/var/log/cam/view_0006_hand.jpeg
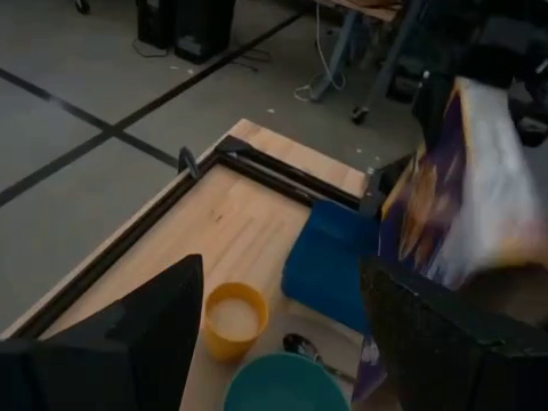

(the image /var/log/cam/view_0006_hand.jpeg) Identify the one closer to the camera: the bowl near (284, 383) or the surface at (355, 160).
bowl near (284, 383)
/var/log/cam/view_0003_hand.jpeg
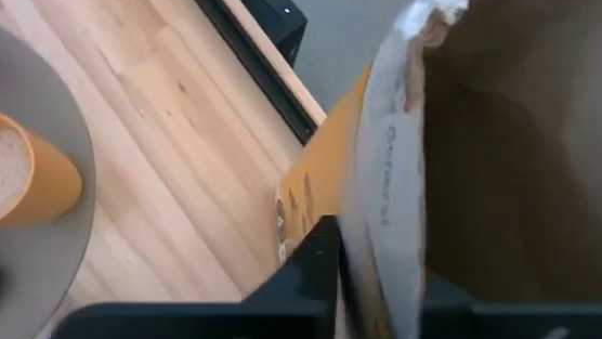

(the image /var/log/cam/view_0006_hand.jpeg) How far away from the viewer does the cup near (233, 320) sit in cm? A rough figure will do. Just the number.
46
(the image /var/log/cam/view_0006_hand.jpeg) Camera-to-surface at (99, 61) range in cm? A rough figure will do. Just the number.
264
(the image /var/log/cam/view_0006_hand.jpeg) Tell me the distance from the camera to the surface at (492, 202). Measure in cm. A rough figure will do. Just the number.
22
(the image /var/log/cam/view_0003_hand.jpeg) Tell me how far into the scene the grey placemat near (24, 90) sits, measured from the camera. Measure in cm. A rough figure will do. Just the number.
34
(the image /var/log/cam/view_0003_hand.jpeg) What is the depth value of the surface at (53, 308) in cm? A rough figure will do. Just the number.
31
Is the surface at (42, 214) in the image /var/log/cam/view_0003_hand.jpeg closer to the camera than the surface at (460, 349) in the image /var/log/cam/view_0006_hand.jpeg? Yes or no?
No.
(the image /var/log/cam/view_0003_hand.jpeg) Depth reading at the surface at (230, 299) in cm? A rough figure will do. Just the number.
34
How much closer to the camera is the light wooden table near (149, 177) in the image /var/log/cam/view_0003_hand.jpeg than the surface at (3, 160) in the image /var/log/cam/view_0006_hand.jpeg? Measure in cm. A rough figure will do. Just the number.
143
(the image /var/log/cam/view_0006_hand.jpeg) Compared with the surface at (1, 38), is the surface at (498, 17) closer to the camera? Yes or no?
Yes.
